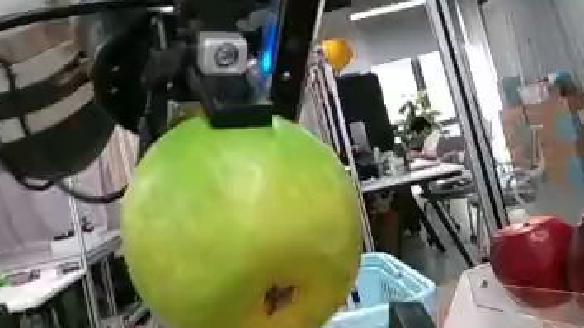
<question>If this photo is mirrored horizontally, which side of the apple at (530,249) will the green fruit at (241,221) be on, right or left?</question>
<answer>right</answer>
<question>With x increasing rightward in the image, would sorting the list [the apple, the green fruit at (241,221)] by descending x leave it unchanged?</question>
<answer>yes</answer>
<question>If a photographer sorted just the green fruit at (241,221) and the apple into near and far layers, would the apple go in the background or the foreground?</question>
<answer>the background</answer>
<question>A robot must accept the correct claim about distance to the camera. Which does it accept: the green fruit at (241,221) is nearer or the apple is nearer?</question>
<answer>the green fruit is nearer</answer>
